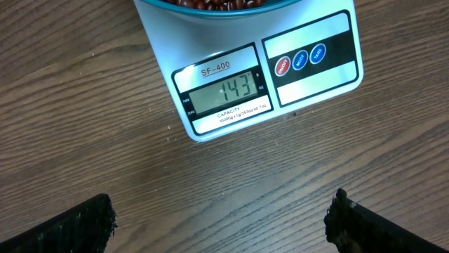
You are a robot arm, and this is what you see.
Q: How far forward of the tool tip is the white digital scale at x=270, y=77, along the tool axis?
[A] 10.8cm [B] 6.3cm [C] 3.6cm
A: A
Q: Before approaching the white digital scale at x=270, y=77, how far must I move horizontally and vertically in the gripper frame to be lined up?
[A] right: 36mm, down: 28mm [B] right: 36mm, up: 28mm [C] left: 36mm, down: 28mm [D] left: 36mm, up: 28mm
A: B
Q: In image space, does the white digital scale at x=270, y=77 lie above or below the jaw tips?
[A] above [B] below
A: A
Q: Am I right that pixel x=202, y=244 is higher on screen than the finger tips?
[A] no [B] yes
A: A
